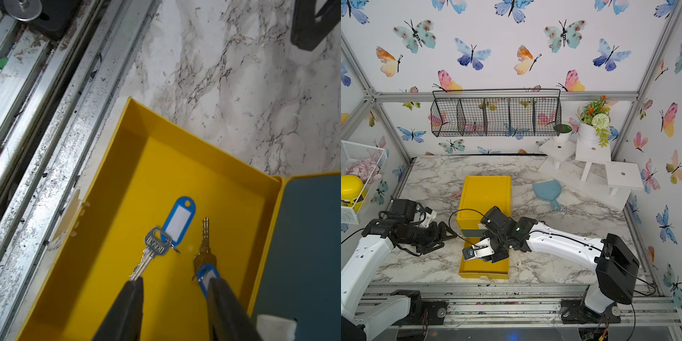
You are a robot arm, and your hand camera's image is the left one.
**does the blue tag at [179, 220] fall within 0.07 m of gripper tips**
no

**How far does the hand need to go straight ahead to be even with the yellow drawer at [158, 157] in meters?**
Something like 0.15 m.

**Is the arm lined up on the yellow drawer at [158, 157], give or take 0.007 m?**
no

